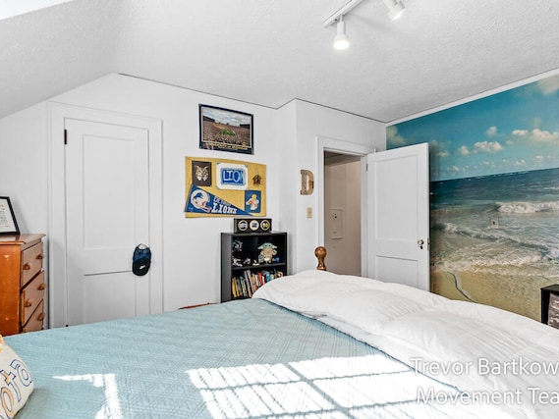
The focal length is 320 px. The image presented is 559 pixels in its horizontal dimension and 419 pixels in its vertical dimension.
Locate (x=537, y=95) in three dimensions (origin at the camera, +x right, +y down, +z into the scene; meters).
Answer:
(2.26, -0.99, 2.73)

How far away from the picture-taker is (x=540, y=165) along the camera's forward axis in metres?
2.72

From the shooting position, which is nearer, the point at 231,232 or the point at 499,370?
the point at 499,370

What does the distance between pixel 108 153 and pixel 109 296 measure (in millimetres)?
1183

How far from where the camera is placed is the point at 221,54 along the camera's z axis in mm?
2400

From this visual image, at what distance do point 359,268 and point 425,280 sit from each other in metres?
1.88

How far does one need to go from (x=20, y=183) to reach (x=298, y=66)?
88.8 inches

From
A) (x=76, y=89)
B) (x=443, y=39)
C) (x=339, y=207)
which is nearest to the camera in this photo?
(x=443, y=39)

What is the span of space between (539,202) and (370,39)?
2.05m

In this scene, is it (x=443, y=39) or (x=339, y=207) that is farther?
(x=339, y=207)

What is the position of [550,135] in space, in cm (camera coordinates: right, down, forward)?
(231, -63, 266)

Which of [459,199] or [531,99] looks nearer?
[531,99]

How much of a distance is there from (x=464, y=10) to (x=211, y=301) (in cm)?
303

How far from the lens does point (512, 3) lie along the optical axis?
180 centimetres

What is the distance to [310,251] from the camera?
11.1 ft

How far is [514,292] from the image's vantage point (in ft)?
9.35

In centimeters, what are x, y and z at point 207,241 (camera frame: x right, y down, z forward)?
(-70, 32, 315)

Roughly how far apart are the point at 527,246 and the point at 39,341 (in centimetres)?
352

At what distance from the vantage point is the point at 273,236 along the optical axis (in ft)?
11.1

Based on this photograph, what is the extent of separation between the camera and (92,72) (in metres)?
2.47

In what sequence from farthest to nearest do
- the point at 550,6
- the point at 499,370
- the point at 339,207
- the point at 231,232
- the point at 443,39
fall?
1. the point at 339,207
2. the point at 231,232
3. the point at 443,39
4. the point at 550,6
5. the point at 499,370

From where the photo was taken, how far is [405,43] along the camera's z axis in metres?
2.23

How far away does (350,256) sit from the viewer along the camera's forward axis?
5114 mm
